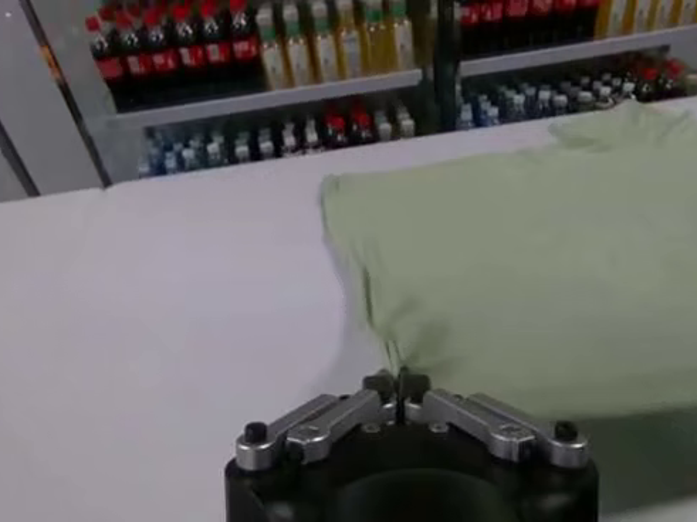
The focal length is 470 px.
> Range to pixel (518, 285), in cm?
41cm.
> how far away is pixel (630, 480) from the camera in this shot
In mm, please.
261mm.
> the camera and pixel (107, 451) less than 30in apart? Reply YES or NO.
YES.
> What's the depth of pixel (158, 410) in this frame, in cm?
35cm.
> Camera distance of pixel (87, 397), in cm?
37cm.
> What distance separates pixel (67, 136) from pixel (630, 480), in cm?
219cm.
